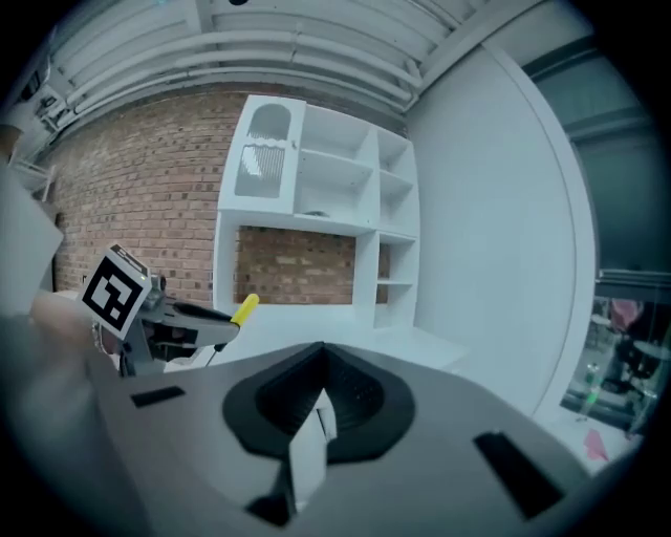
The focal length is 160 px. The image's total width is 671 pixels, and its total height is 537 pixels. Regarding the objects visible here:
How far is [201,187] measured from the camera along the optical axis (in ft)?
2.37

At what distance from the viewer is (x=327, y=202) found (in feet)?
2.91

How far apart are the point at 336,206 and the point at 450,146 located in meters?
0.93

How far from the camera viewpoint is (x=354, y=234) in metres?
0.89

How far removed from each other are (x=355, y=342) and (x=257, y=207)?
2.182ft

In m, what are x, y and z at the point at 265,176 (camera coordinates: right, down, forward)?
(-0.260, -0.366, 0.565)

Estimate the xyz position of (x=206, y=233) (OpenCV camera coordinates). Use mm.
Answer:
(-699, -191, 751)

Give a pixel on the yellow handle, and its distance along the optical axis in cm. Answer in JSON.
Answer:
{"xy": [244, 309], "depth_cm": 20.3}

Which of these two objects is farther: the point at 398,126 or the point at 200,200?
the point at 398,126

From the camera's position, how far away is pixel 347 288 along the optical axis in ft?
3.30

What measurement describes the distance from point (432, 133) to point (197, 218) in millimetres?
1739

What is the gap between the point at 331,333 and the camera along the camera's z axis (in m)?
0.70

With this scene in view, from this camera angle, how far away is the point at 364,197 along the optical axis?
0.81 meters

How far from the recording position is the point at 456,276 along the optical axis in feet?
2.61

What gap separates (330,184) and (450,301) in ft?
3.33

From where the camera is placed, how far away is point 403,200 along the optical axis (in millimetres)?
886

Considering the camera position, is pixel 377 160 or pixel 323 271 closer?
pixel 377 160
